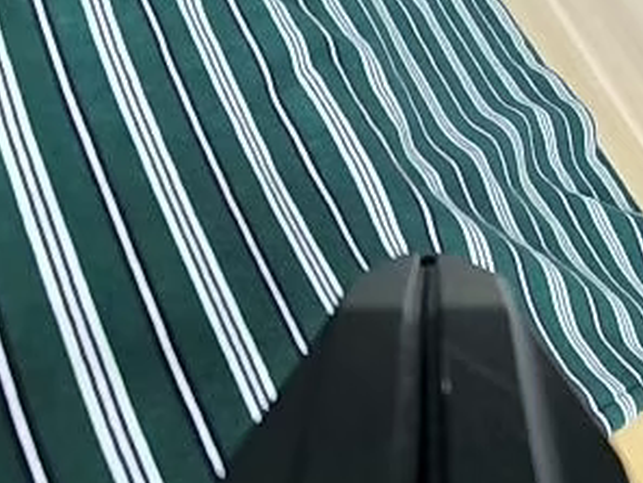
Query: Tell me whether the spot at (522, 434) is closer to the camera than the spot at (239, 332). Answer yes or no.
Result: yes
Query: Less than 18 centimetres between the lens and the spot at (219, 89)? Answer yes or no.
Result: no
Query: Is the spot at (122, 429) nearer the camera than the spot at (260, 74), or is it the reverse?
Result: the spot at (122, 429)
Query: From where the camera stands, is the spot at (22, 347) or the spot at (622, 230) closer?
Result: the spot at (22, 347)
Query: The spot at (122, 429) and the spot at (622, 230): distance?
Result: ~27.3 centimetres
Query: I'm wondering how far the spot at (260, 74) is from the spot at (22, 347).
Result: ~14.0 centimetres
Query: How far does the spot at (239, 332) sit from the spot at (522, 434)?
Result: ~13.4 centimetres
